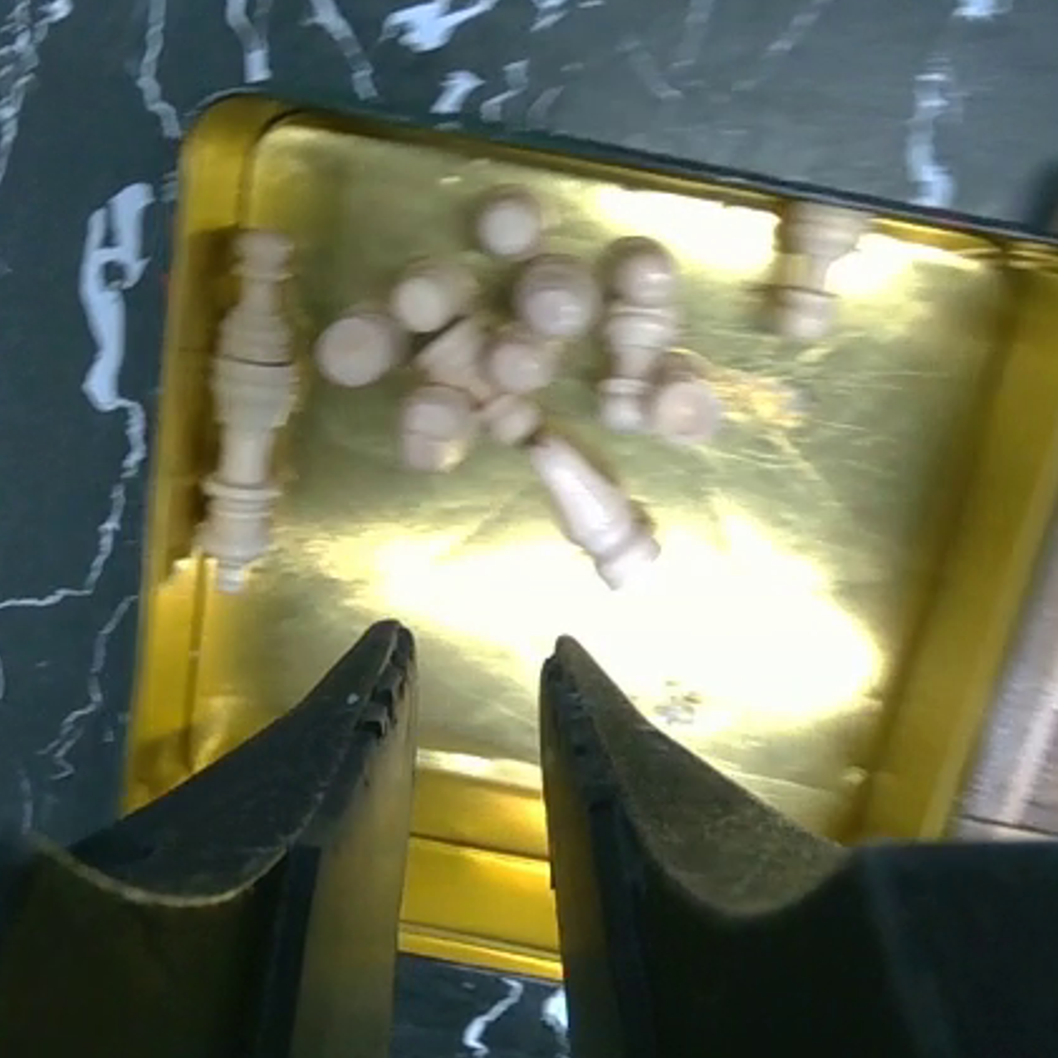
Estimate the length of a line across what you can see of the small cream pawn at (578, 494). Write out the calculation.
True size ≈ 3.7 cm
Opposite edges: (533, 440), (642, 569)
Size in pixels = sqrt((642 - 533)^2 + (569 - 440)^2) = 169 px
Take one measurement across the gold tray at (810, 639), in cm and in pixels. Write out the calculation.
True size ≈ 17.6 cm
Opposite edges: (154, 484), (1009, 644)
Size in pixels = sqrt((1009 - 154)^2 + (644 - 484)^2) = 870 px
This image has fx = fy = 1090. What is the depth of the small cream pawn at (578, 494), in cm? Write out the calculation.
Depth = focal length * true size / size in pixels = 1090 * 3.7 / 169 = 23.9 cm
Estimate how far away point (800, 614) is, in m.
0.256
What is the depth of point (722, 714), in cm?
26.4
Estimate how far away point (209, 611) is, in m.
0.265
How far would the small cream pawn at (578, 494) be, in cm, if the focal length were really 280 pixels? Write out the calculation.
Depth = focal length * true size / size in pixels = 280 * 3.7 / 169 = 6.1 cm
